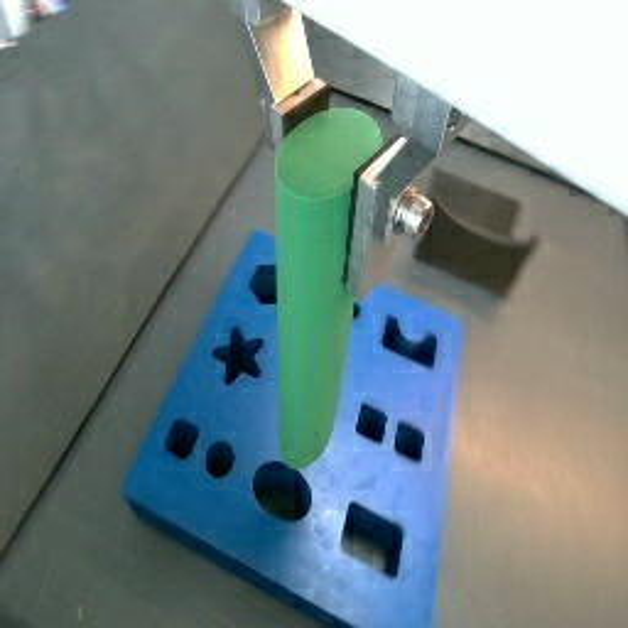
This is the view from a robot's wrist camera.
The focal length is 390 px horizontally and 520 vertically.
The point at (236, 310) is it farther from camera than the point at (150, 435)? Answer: yes
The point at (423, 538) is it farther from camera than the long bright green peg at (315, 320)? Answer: yes
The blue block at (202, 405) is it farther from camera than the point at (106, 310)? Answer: no
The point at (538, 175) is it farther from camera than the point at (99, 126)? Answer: yes
